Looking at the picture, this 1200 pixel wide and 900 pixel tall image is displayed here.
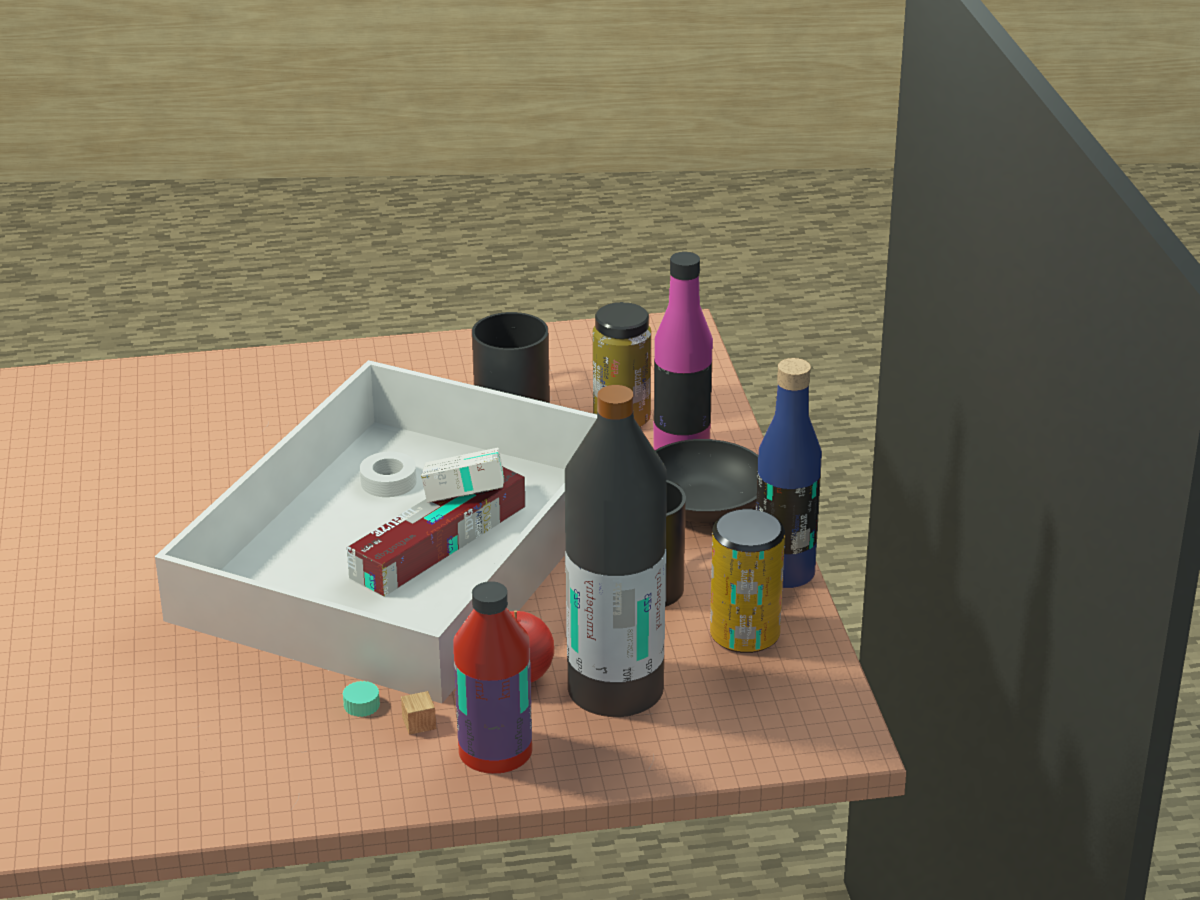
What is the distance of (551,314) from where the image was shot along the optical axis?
463.0cm

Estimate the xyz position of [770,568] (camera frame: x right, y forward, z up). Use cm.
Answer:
(15.5, 207.3, -10.8)

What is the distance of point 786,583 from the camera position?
2206 mm

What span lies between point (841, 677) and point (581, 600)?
10.61 inches

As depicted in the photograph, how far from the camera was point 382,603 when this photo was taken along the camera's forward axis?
218.6cm

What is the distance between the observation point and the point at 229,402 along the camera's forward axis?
2.507 meters

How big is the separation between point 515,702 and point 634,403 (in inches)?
22.13

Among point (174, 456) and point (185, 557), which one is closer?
point (185, 557)

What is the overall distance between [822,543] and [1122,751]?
1.877m

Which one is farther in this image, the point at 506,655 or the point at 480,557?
the point at 480,557

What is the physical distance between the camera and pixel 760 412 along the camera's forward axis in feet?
14.123

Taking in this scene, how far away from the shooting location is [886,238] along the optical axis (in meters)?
4.908

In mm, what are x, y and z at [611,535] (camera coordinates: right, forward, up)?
(10, 1938, -73)

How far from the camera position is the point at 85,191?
5121 millimetres

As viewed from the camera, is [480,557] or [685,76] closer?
[480,557]

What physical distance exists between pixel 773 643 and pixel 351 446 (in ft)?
1.809

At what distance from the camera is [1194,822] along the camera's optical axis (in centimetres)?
333.1
